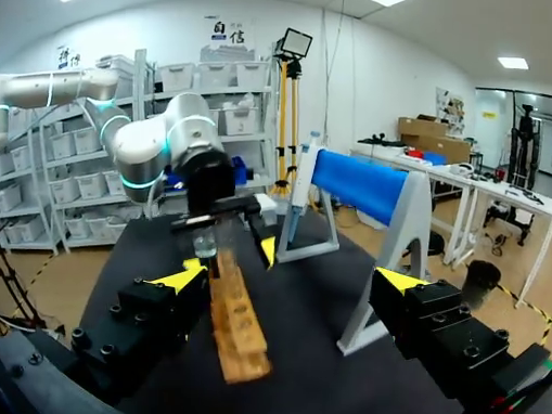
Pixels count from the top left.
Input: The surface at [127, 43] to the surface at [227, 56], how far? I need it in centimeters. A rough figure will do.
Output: About 120 cm
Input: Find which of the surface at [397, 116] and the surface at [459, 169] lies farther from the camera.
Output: The surface at [397, 116]
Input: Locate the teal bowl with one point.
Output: Not visible
